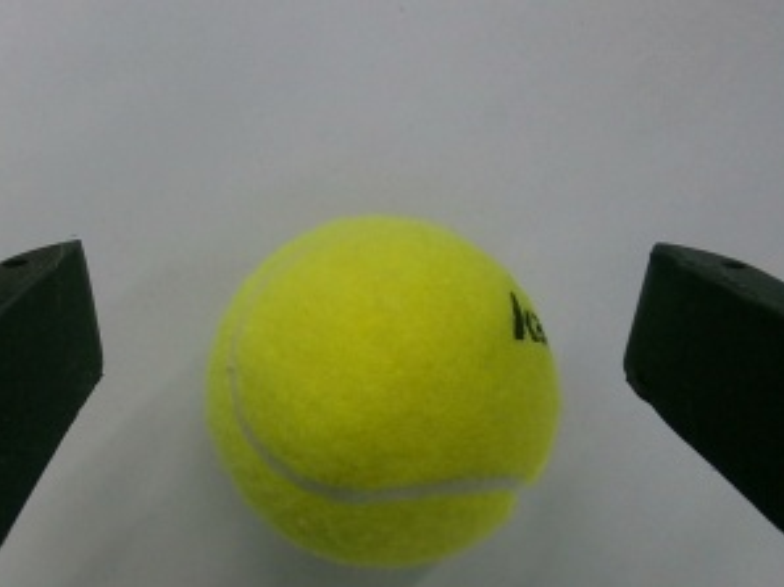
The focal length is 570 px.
I'm wondering whether the yellow-green tennis ball is less wide than 10cm.
Yes.
